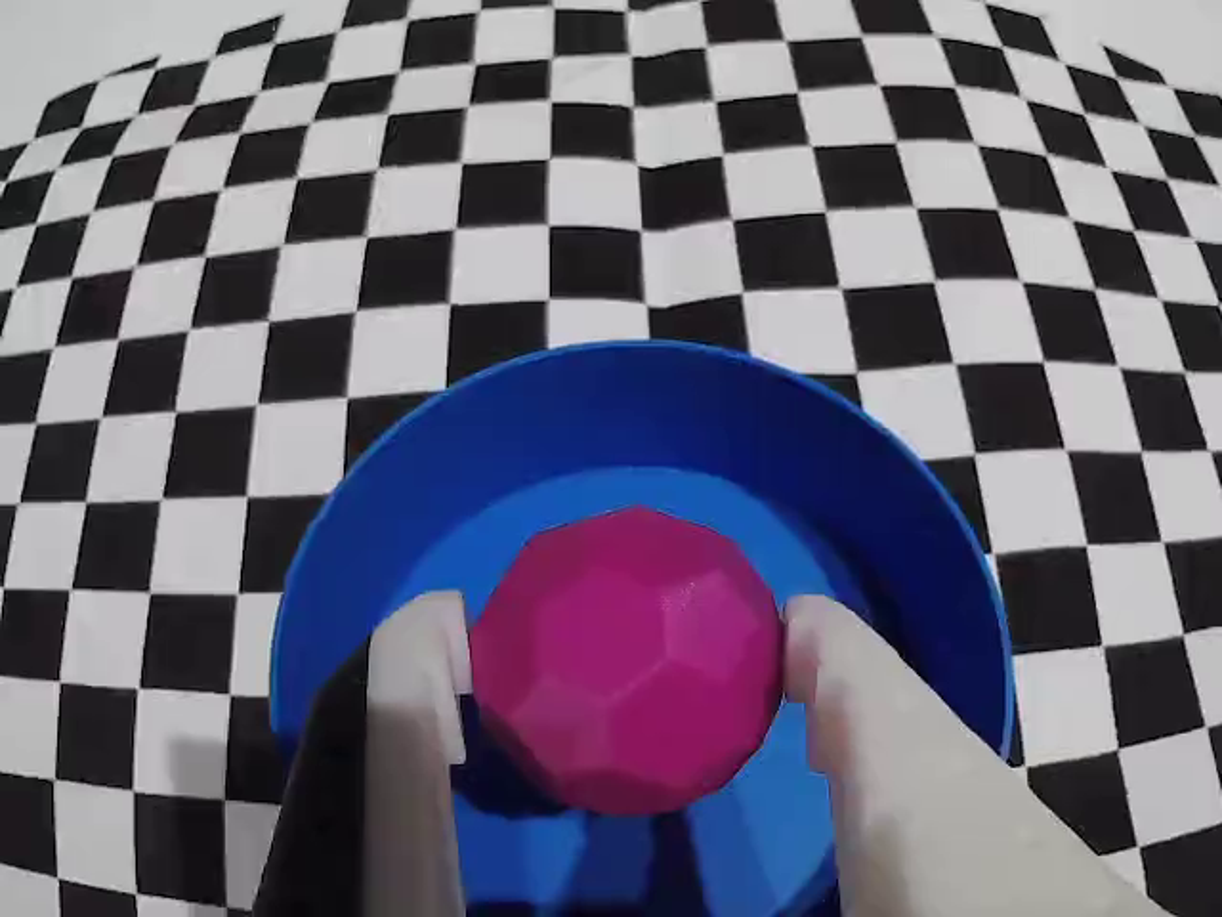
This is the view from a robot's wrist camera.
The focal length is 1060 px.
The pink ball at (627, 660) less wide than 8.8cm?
yes
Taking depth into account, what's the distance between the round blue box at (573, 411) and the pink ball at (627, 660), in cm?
6.3cm
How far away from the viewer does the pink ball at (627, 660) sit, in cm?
11.5cm
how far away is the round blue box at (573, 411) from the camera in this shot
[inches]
6.7in
